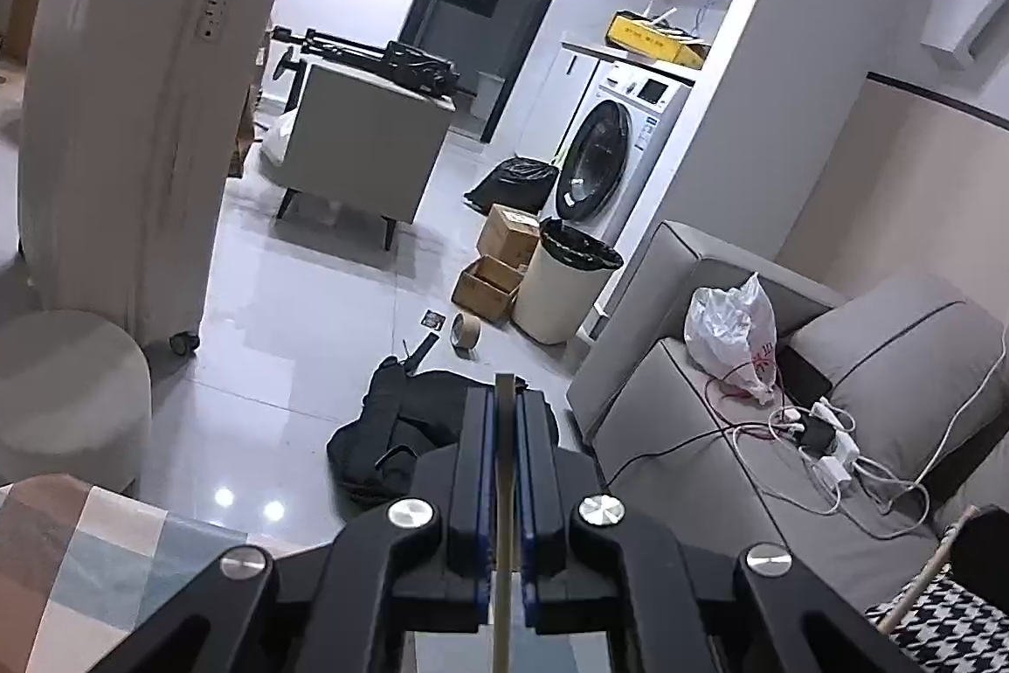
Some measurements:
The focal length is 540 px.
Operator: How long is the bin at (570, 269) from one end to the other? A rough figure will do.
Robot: Roughly 0.3 m.
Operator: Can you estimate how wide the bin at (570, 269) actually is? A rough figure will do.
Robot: Roughly 0.2 m.
